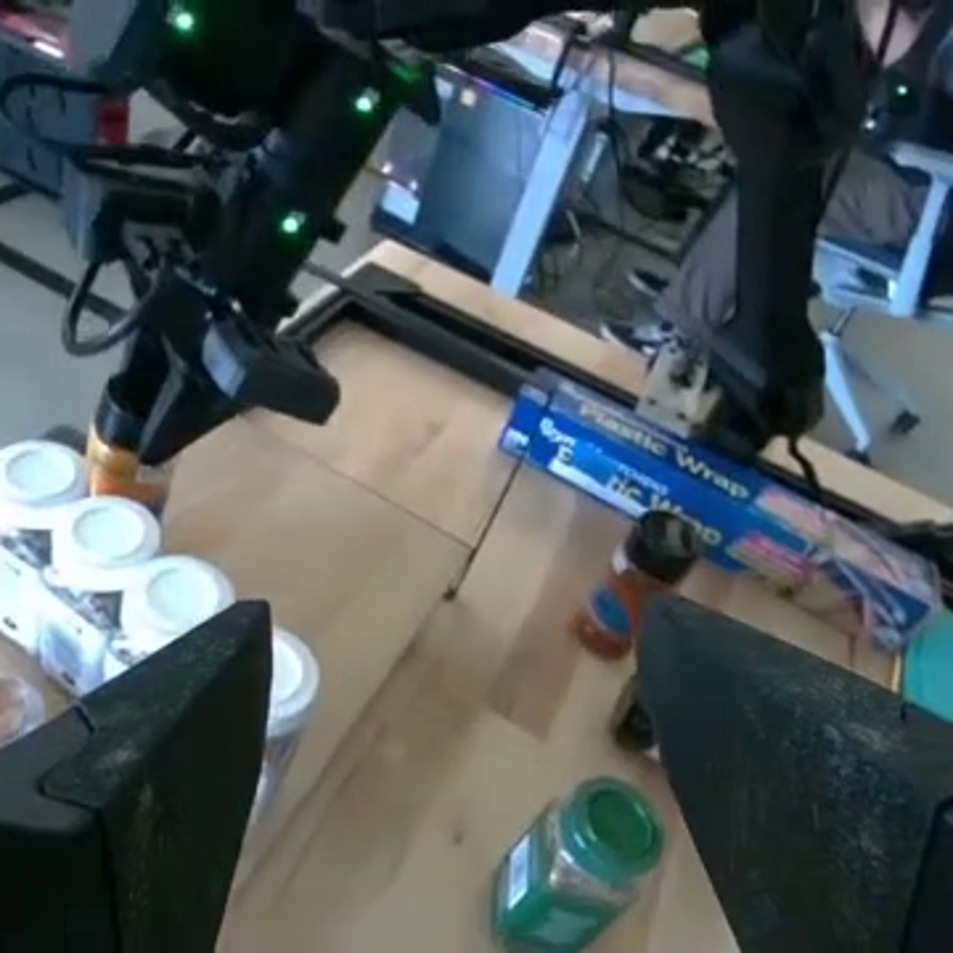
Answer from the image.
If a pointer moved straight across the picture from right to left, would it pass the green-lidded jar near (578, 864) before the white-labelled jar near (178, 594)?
yes

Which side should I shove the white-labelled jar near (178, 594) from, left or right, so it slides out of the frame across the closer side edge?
right

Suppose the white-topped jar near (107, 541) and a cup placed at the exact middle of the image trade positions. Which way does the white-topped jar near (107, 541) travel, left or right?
right

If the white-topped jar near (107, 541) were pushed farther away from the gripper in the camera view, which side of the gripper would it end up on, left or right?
left

